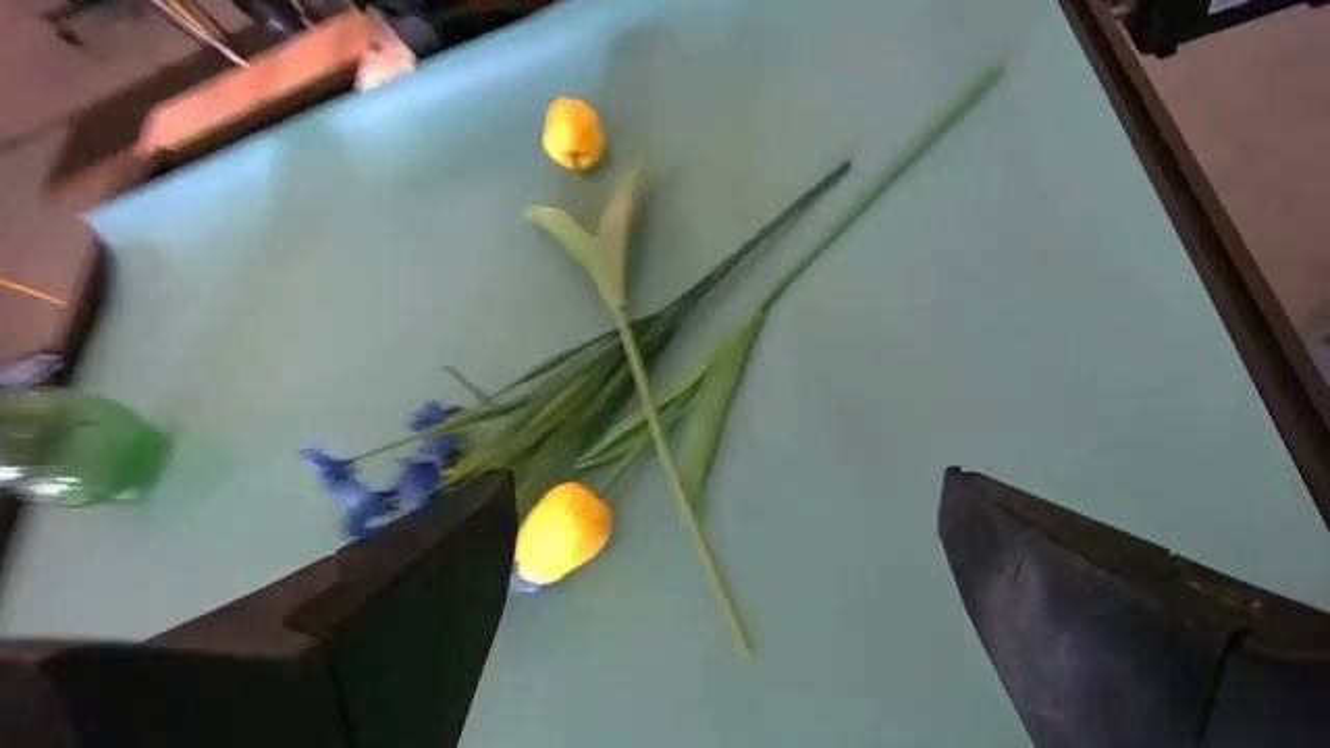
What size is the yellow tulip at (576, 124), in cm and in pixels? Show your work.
Actual size ~ 4.1 cm
Opposite edges: (567, 166), (583, 99)
Size in pixels = sqrt((583 - 567)**2 + (166 - 99)**2) = 69 px
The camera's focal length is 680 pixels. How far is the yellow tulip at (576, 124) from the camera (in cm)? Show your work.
Distance from the camera = focal length * actual size / size in pixels = 680 * 4.1 / 69 = 40.4 cm
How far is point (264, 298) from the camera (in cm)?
47.6
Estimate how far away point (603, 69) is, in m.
0.431
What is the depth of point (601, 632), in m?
0.288
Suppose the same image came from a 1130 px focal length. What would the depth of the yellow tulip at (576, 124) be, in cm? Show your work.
Distance from the camera = focal length * actual size / size in pixels = 1130 * 4.1 / 69 = 67.1 cm
